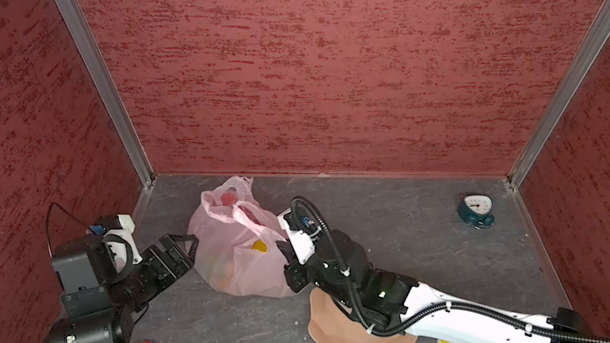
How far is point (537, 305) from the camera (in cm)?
96.5
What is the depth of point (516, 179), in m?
1.260
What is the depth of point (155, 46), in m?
0.940
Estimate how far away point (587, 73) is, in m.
0.959
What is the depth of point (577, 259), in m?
0.995
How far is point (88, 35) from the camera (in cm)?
90.3
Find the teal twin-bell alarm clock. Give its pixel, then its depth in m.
(476, 210), 1.107 m
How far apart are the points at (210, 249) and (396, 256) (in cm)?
49.5
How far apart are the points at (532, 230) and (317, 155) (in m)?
0.699
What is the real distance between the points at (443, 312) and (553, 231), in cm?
77.4
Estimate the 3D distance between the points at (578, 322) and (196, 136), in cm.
103.2
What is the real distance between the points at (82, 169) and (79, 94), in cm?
17.7
